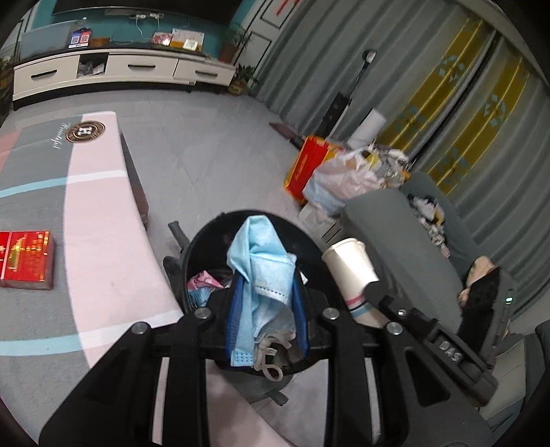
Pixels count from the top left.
the crumpled blue face mask located at (263, 275) z distance from camera - 11.1 centimetres
camera-to-black bin located at (309, 240) distance - 32.5 centimetres
farther one between the spot at (112, 186) and the spot at (340, 87) - the spot at (340, 87)
sensor-to-spot at (348, 52) distance - 140.2 centimetres
the spot at (112, 186) → the spot at (414, 74) length - 202.4 centimetres
depth of the spot at (179, 75) - 136.4 centimetres
the spot at (292, 188) vs the spot at (324, 47) closest - the spot at (292, 188)
the spot at (414, 74) distance from lens - 108.6 centimetres
